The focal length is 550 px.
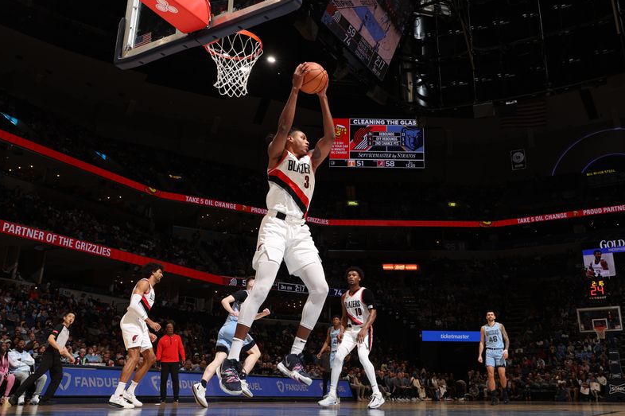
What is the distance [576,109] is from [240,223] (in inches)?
837

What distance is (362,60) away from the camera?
53.3 feet

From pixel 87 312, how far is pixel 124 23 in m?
15.7

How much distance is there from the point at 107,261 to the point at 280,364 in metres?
22.8

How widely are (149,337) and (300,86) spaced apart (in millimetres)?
5312

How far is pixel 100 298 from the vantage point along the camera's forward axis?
83.4 ft

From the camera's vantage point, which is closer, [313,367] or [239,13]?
[239,13]

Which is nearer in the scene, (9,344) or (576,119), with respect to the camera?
(9,344)

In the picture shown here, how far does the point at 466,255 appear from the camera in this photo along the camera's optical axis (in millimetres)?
35962

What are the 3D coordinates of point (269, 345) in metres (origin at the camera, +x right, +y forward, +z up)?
(-1.94, 25.19, -6.28)

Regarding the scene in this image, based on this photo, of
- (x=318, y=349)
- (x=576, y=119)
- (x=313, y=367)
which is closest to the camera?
(x=313, y=367)

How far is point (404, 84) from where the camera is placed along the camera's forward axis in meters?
20.0

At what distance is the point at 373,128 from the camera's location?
2574cm

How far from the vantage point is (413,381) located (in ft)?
68.6

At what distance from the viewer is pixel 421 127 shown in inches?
897

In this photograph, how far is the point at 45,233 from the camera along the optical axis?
21356 millimetres

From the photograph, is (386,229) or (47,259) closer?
(47,259)

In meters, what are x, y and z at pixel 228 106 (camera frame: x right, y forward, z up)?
(-4.80, 31.61, 5.82)

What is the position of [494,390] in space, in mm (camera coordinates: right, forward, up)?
(3772, 11439, -3780)

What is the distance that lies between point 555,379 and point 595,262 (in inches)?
332

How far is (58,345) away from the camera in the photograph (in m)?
9.26

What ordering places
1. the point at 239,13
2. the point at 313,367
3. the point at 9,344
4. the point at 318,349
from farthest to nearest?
the point at 318,349 → the point at 313,367 → the point at 9,344 → the point at 239,13

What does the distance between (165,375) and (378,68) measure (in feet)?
35.8
